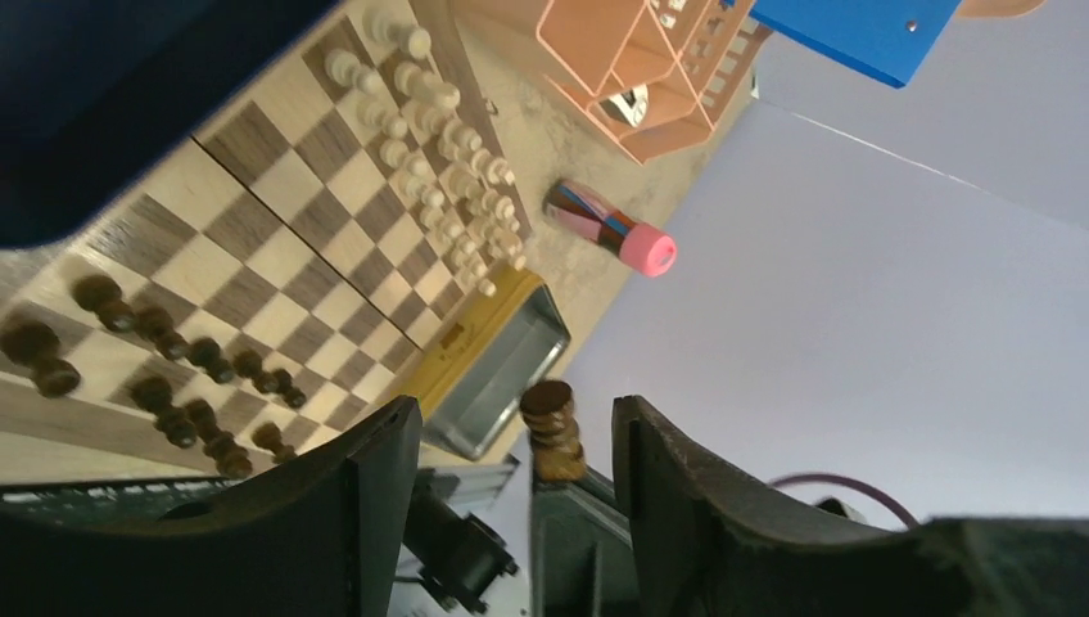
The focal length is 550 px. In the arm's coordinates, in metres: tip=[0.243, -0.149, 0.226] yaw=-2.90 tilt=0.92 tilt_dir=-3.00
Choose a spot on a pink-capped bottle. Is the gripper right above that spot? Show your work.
Pink-capped bottle: pixel (645, 247)
Where the gripper would land: (154, 144)
Gap right in the image: about 0.274 m
Gap up in the image: about -0.216 m
Image right, in the arm's axes = (cos(yaw), sin(yaw)) = (cos(-2.90), sin(-2.90)) = (-0.971, -0.239)
Image up, in the arm's axes = (-sin(yaw), cos(yaw)) = (0.239, -0.971)
Move = gap right * image right + gap up * image up = 0.274 * (-0.971, -0.239) + (-0.216) * (0.239, -0.971) = (-0.318, 0.144) m
Goal = tip + move = (0.243, -0.149) + (-0.318, 0.144) = (-0.075, -0.005) m
Distance to move = sqrt((-0.318)^2 + 0.144^2) = 0.349 m
Lined up (within 0.02 m)? 0.349 >= 0.02, so no
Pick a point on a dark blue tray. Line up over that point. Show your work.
Dark blue tray: pixel (122, 70)
Where the gripper would land: (154, 144)
Gap right in the image: about 0.010 m (measured in the arm's xy plane; from this camera angle, the point appears left of the landing spot)
Gap up in the image: about 0.020 m
Image right, in the arm's axes = (cos(yaw), sin(yaw)) = (cos(-2.90), sin(-2.90)) = (-0.971, -0.239)
Image up, in the arm's axes = (-sin(yaw), cos(yaw)) = (0.239, -0.971)
Move = gap right * image right + gap up * image up = 0.010 * (-0.971, -0.239) + 0.020 * (0.239, -0.971) = (-0.005, -0.022) m
Goal = tip + move = (0.243, -0.149) + (-0.005, -0.022) = (0.238, -0.171) m
Distance to move = sqrt((-0.005)^2 + (-0.022)^2) = 0.023 m
Lined up to begin with (within 0.02 m)? 0.023 >= 0.02, so no
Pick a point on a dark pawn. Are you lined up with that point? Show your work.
Dark pawn: pixel (28, 341)
Where the gripper would land: (154, 144)
Gap right in the image: about -0.078 m
Gap up in the image: about -0.047 m
Image right, in the arm's axes = (cos(yaw), sin(yaw)) = (cos(-2.90), sin(-2.90)) = (-0.971, -0.239)
Image up, in the arm's axes = (-sin(yaw), cos(yaw)) = (0.239, -0.971)
Move = gap right * image right + gap up * image up = -0.078 * (-0.971, -0.239) + (-0.047) * (0.239, -0.971) = (0.065, 0.064) m
Goal = tip + move = (0.243, -0.149) + (0.065, 0.064) = (0.308, -0.085) m
Distance to move = sqrt(0.065^2 + 0.064^2) = 0.091 m
Lined up (within 0.02 m)? 0.091 >= 0.02, so no
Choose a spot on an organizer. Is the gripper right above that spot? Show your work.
Organizer: pixel (599, 48)
Where the gripper would land: (154, 144)
Gap right in the image: about 0.232 m
Gap up in the image: about -0.032 m (measured in the arm's xy plane; from this camera angle, the point appears above the landing spot)
Image right, in the arm's axes = (cos(yaw), sin(yaw)) = (cos(-2.90), sin(-2.90)) = (-0.971, -0.239)
Image up, in the arm's axes = (-sin(yaw), cos(yaw)) = (0.239, -0.971)
Move = gap right * image right + gap up * image up = 0.232 * (-0.971, -0.239) + (-0.032) * (0.239, -0.971) = (-0.233, -0.024) m
Goal = tip + move = (0.243, -0.149) + (-0.233, -0.024) = (0.010, -0.173) m
Distance to move = sqrt((-0.233)^2 + (-0.024)^2) = 0.234 m
Lined up (within 0.02 m)? 0.234 >= 0.02, so no
